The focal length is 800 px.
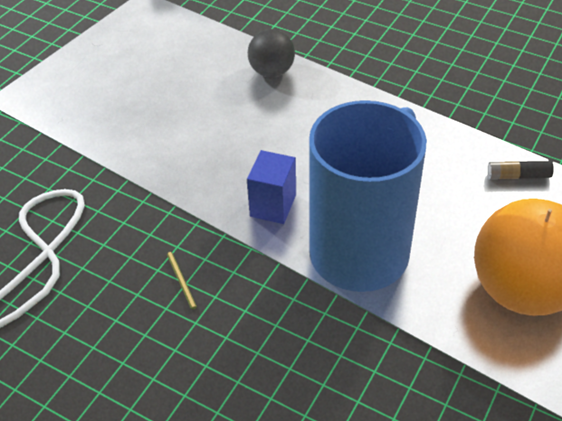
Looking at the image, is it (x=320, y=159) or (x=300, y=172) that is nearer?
(x=320, y=159)

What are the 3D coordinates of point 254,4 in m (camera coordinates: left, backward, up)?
(0.026, -0.810, 0.208)

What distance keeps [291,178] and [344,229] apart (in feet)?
0.312

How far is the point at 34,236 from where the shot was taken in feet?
1.995

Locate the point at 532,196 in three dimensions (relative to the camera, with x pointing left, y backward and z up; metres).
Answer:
(-0.197, -0.626, 0.011)

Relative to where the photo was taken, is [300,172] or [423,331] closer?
[423,331]

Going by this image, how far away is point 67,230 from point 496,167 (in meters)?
0.336

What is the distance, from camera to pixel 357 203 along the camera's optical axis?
50.1 cm

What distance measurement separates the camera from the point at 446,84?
720 mm

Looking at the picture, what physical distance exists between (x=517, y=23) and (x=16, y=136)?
0.479m

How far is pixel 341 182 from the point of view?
0.492 metres

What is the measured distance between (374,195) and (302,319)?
0.114 meters

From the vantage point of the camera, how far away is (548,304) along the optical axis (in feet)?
1.688

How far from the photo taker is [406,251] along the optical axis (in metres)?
0.561

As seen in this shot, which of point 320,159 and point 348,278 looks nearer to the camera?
point 320,159

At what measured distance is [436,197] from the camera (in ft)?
2.060

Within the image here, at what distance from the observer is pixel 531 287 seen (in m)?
0.507
